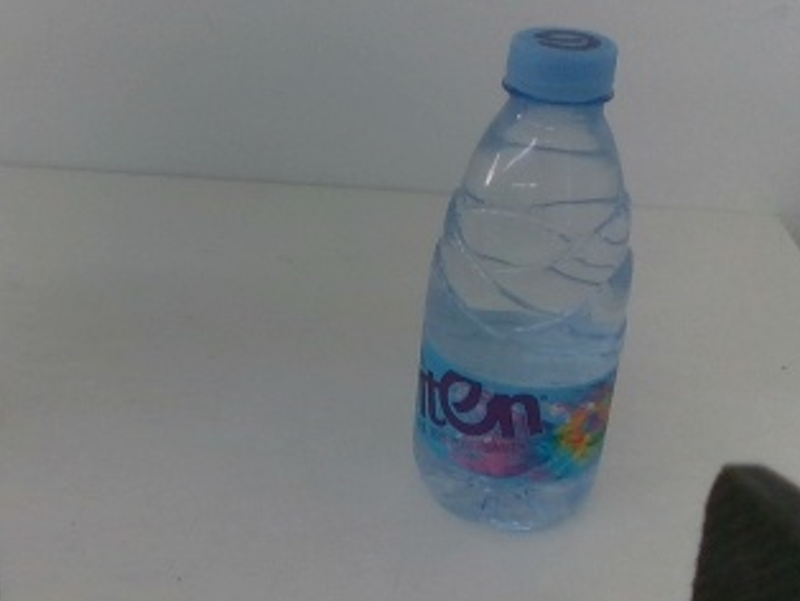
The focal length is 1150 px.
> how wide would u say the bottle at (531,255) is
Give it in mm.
60 millimetres
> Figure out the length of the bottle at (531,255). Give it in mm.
162 millimetres
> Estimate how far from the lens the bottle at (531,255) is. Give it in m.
0.346 metres
